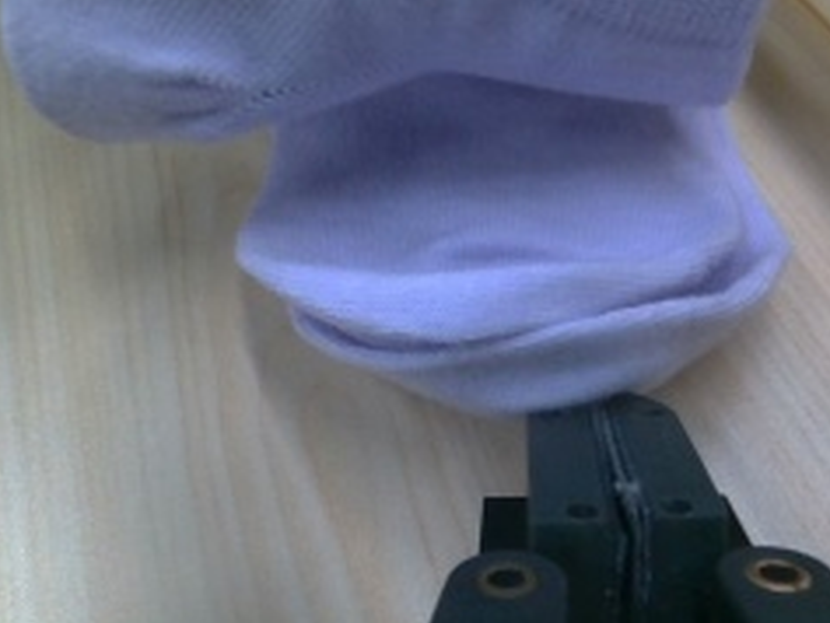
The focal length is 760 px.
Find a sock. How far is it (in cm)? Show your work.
Position in the image: (138, 64)
Edges: (12, 66), (744, 66)
Size in the image = 744 - 12 = 732 px
Actual size: about 9.7 cm
Depth = focal length * actual size / size in the image = 760 * 9.7 / 732 = 10.1 cm
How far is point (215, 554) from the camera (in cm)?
11.3
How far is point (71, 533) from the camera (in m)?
0.12
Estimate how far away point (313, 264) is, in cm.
9.5
